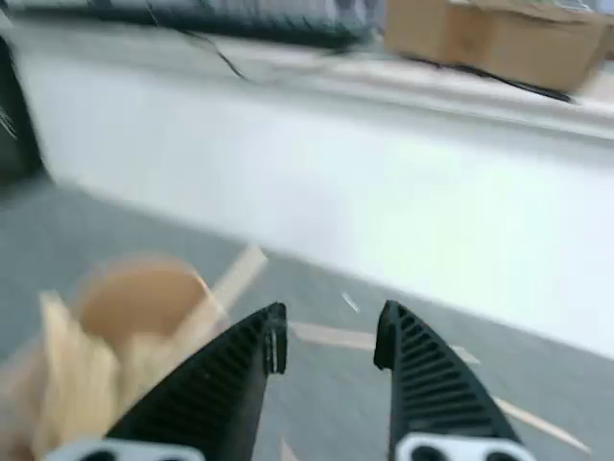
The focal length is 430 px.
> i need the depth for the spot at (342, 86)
approximately 40.7 cm
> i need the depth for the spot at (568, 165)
approximately 38.0 cm
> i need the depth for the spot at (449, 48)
approximately 36.0 cm
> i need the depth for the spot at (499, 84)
approximately 35.3 cm
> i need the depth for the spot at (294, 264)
approximately 56.5 cm
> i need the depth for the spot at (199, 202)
approximately 59.6 cm
